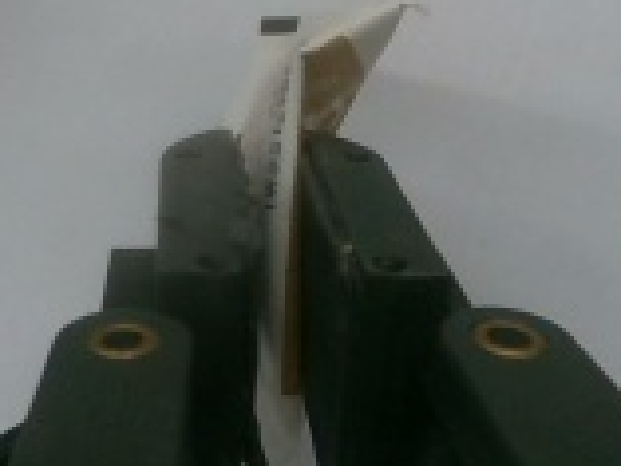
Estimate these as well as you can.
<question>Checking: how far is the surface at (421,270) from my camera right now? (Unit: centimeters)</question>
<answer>7.6 centimeters</answer>
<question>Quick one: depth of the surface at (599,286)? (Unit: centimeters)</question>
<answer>14.4 centimeters</answer>
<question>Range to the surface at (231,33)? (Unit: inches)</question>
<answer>6.5 inches</answer>
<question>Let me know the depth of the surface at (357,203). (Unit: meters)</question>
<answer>0.087 meters</answer>
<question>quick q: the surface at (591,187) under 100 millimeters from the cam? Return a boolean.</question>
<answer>false</answer>
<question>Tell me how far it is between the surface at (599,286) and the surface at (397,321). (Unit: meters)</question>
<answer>0.077 meters</answer>
